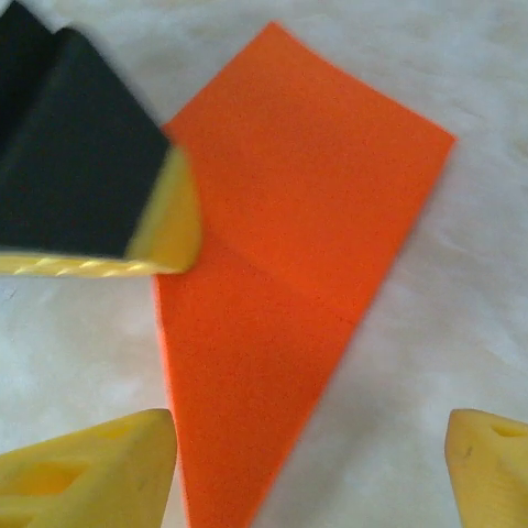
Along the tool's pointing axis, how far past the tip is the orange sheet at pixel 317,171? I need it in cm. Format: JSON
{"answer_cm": 11.7}
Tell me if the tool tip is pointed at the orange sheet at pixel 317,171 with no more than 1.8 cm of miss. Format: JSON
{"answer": false}
